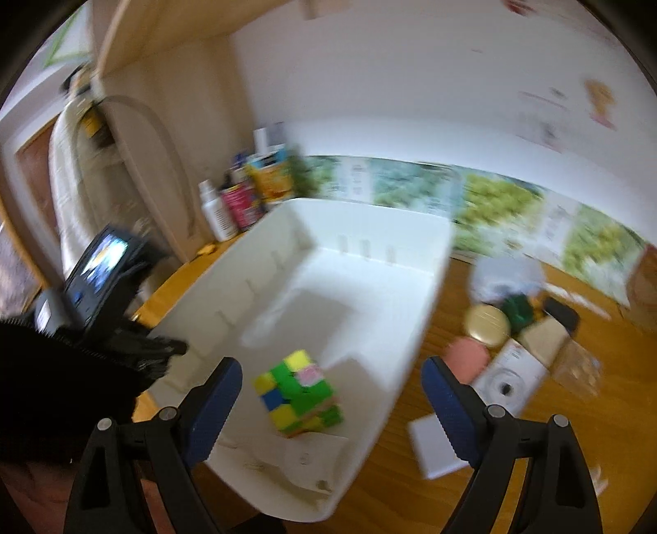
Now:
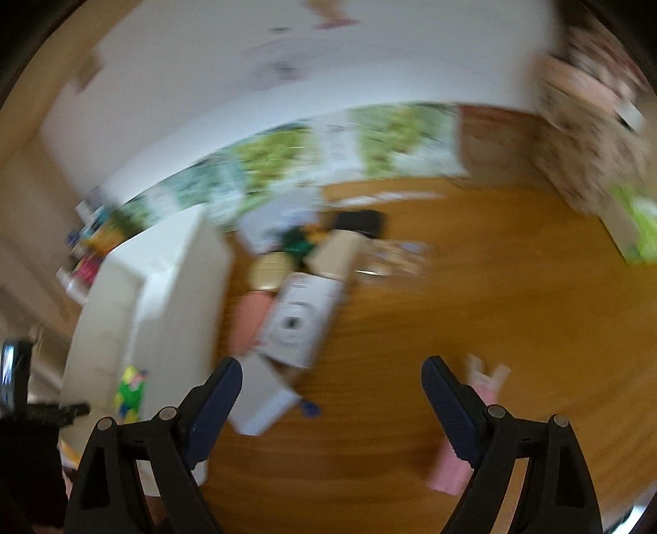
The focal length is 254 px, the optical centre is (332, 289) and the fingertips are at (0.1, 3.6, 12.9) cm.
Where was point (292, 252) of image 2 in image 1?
[513, 317]
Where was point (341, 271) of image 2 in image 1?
[547, 358]
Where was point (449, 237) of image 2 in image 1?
[608, 360]
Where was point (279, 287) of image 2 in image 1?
[497, 347]
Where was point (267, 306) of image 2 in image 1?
[485, 362]
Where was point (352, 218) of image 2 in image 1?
[559, 309]
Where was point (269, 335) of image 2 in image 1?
[484, 392]
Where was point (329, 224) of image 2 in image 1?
[542, 305]
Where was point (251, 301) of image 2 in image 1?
[466, 347]
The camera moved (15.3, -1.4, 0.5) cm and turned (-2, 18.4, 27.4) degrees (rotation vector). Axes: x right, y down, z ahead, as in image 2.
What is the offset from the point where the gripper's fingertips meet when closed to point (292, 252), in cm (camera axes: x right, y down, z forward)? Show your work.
Match in image 1: (513, 317)
Lens distortion: too large to triangulate
Depth ~ 25.7 cm
Right of the camera ~ -4.1 cm
Down from the camera ~ -3.9 cm
Offset = (right, down, depth) - fingertips = (-4.1, -3.9, 25.7) - (0.1, 3.6, 12.9) = (-4.2, -7.5, 12.8) cm
Between the fingers? no
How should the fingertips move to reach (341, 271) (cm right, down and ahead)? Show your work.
Match in image 1: (547, 358)
Lens distortion: too large to triangulate
Depth ~ 23.8 cm
Right of the camera = (x - centre x) * depth / focal length = (341 - 332) * 23.8 / 254 = 0.8 cm
Down from the camera = (y - centre y) * depth / focal length = (271 - 289) * 23.8 / 254 = -1.7 cm
Offset = (right, down, depth) - fingertips = (0.8, -1.7, 23.8) - (0.1, 3.6, 12.9) = (0.7, -5.3, 10.9) cm
Between the fingers? no
